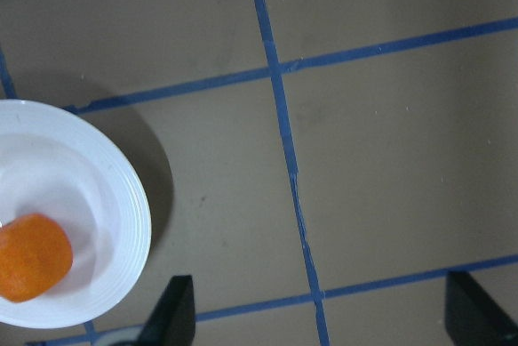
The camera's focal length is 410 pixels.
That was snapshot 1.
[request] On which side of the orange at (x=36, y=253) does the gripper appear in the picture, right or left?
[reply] right
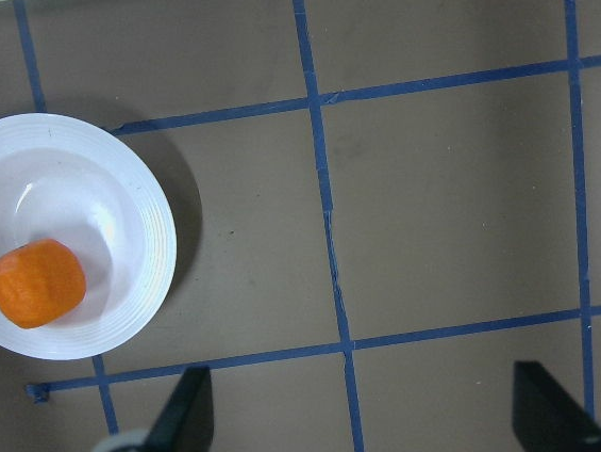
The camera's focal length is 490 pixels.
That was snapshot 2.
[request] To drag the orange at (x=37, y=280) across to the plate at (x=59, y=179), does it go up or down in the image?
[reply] up
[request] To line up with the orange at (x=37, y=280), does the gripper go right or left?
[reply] left
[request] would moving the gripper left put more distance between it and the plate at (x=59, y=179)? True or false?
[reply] false
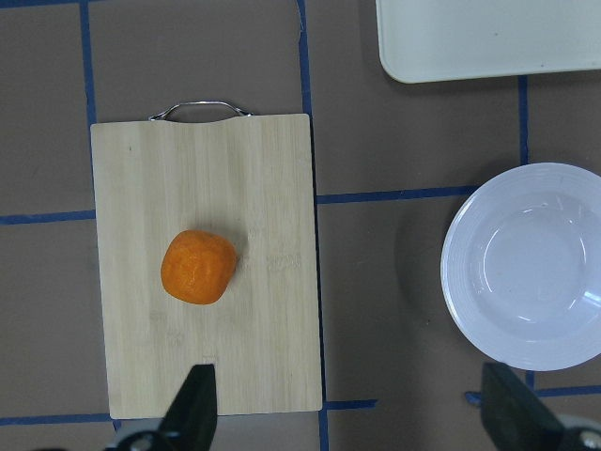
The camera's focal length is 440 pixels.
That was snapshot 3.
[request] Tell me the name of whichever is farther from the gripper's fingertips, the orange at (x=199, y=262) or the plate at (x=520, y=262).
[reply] the plate
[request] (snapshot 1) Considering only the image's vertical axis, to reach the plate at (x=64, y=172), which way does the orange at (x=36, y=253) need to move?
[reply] up
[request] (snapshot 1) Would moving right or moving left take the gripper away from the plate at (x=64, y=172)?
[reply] right
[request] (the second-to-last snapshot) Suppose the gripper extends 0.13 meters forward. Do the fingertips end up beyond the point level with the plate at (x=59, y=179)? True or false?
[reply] false
